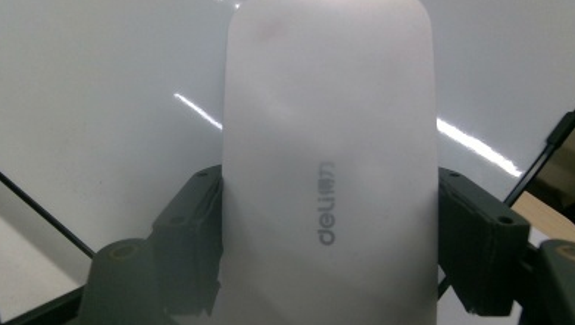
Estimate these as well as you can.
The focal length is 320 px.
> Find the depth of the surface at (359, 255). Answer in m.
Around 0.083 m.
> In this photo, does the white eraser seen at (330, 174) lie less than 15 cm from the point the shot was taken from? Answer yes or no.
Yes.
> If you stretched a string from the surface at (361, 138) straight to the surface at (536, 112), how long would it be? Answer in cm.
~7.0 cm
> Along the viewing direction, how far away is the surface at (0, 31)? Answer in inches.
I'd estimate 5.5 in.
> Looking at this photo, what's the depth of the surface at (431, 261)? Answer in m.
0.084 m, roughly.
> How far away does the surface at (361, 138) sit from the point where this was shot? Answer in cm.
It's 8.7 cm away.
